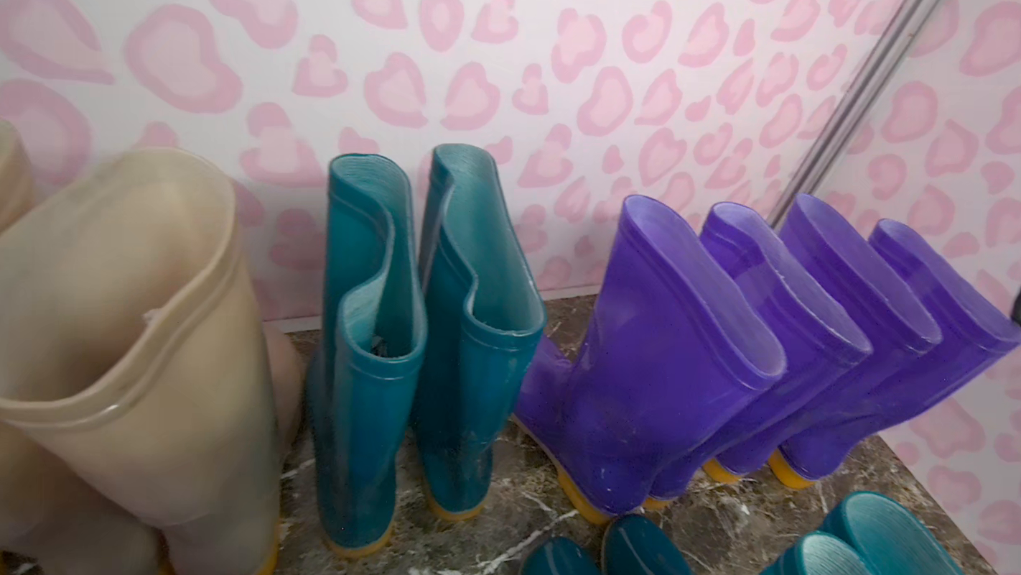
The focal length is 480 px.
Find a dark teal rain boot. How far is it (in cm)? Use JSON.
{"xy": [485, 306], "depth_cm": 25.2}
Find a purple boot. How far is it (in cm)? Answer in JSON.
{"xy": [681, 353], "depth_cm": 32.4}
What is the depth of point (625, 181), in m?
0.647
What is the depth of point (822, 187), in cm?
78.9
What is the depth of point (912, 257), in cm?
44.7
